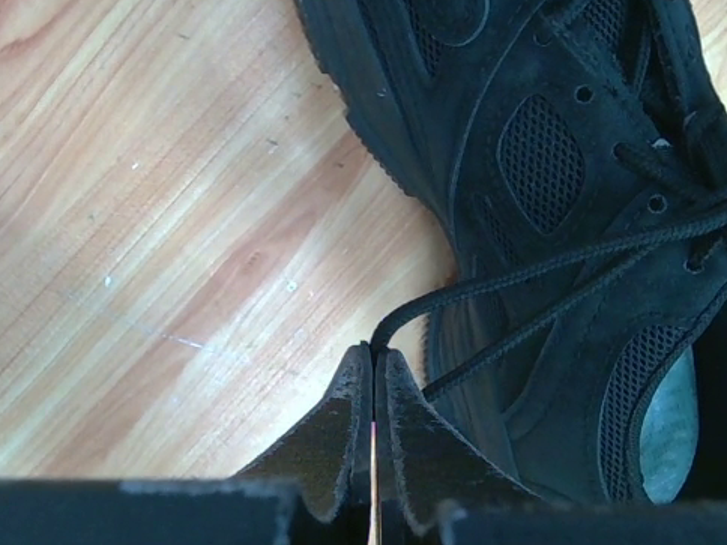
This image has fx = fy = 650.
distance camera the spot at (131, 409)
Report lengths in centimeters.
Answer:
20.7 centimeters
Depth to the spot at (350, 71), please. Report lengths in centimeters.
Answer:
18.5 centimeters
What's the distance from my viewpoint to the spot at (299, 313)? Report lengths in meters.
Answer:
0.219 meters
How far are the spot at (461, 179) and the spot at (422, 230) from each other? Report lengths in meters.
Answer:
0.067 meters
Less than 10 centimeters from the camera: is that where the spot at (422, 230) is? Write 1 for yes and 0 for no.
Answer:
0
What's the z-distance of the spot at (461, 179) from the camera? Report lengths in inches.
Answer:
6.3 inches
